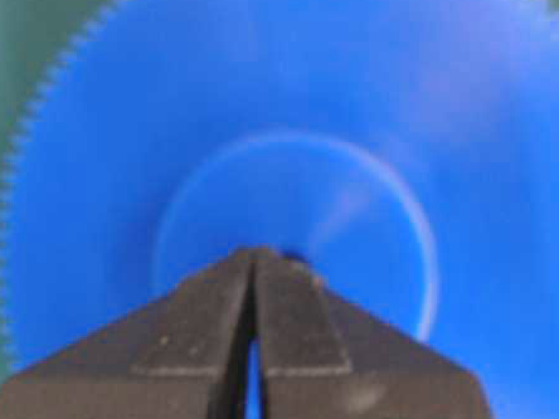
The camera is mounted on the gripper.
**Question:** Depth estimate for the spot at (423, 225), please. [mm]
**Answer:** 192 millimetres

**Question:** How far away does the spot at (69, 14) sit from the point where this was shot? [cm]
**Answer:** 24.5 centimetres

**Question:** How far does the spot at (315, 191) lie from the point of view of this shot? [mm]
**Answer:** 193 millimetres

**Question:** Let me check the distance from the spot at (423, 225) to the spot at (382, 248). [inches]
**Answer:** 0.4 inches

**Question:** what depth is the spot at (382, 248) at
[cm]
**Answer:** 19.3 centimetres

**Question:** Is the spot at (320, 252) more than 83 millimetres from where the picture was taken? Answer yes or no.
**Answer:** Yes

